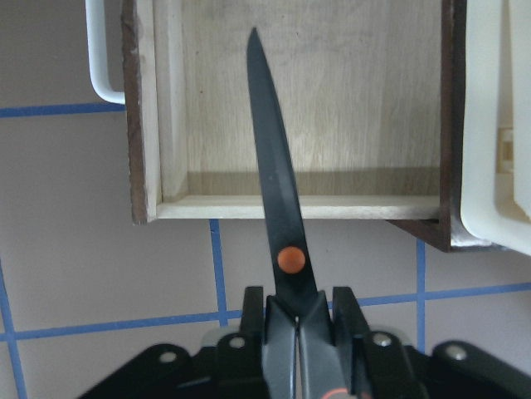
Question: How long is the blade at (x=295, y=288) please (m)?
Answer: Approx. 0.10 m

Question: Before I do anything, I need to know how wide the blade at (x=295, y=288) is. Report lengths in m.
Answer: Approx. 0.01 m

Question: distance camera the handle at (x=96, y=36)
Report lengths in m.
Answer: Approx. 0.25 m

